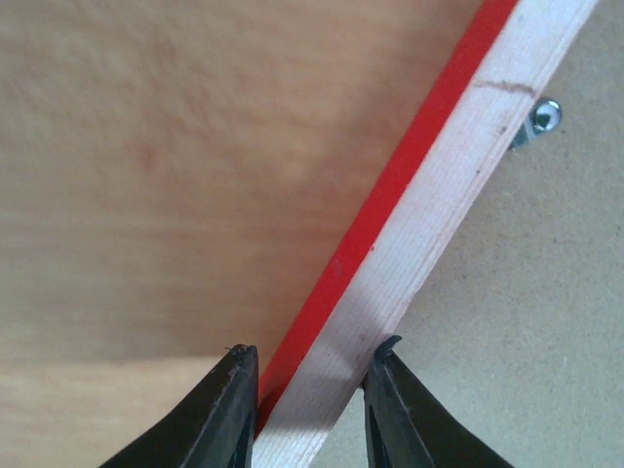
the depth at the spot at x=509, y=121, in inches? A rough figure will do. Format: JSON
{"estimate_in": 3}
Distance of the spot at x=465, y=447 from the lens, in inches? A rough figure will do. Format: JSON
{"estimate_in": 2}
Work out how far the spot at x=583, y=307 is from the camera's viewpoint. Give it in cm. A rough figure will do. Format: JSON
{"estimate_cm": 11}
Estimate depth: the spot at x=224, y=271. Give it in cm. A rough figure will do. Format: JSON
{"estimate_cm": 10}
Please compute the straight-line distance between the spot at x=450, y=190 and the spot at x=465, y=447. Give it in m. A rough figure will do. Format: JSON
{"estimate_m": 0.05}
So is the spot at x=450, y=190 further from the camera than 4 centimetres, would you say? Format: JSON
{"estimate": true}
